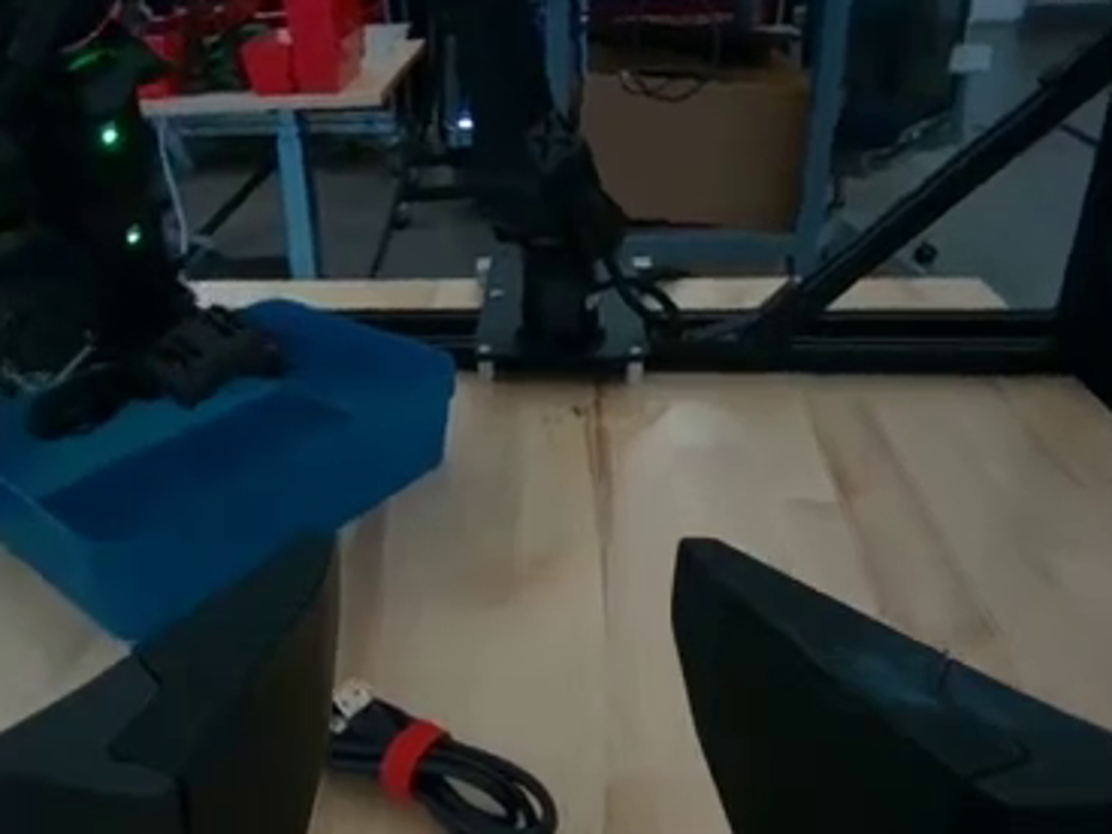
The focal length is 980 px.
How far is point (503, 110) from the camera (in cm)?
62.4
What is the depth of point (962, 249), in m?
2.958
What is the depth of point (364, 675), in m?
0.467
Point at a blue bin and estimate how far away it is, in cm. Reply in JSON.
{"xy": [149, 542], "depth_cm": 46.7}
